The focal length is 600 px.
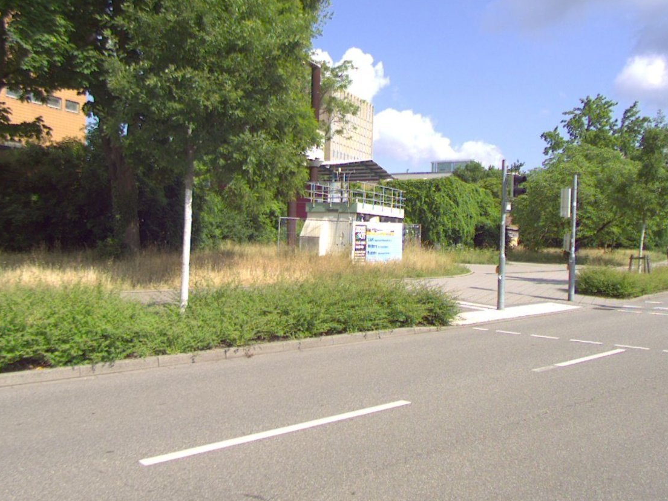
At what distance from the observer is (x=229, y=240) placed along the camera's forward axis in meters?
27.1

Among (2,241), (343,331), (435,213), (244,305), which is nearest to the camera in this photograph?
(244,305)

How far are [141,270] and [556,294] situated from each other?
40.5ft

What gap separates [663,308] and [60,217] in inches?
840

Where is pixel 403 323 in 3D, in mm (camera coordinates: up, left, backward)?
(-1269, -1228, -10995)

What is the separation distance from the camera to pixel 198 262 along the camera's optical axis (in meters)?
20.4

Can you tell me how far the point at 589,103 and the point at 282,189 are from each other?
162 feet

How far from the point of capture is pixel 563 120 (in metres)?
61.1

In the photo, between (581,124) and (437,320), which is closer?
(437,320)

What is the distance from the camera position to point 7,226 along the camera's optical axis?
2409cm

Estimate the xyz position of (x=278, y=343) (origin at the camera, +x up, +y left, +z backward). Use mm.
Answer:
(-1306, 817, -8740)

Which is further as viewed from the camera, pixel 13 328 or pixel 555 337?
pixel 555 337

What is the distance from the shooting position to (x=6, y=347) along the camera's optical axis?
6.45 metres

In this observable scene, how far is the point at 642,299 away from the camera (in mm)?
18794

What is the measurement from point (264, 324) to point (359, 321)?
173cm

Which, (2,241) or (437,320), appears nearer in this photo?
(437,320)

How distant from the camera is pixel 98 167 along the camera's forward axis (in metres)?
24.0

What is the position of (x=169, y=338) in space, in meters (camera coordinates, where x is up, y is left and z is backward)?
(-1.14, 2.22, -7.92)

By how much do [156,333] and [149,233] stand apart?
20373 millimetres

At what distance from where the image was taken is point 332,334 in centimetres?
952

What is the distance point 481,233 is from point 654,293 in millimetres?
31363

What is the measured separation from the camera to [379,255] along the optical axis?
2498cm

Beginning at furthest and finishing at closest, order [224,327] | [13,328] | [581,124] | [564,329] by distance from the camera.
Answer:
[581,124]
[564,329]
[224,327]
[13,328]
